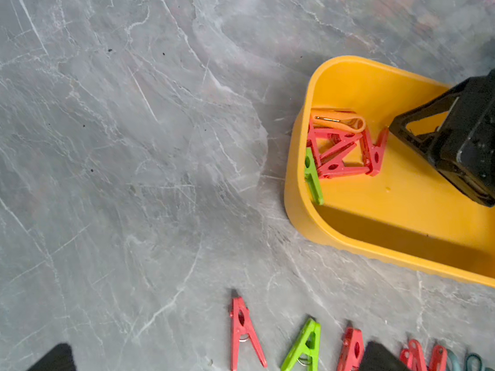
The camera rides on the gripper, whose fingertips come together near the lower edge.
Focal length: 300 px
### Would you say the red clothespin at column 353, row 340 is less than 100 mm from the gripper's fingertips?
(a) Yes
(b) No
b

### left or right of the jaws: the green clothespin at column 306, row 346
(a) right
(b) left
a

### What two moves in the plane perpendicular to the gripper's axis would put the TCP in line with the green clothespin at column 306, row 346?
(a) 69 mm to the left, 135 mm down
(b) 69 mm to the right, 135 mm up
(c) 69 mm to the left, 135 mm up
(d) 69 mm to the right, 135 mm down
d

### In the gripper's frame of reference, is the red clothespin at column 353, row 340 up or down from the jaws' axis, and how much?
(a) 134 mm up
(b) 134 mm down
b

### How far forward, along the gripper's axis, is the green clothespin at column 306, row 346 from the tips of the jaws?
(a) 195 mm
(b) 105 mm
b

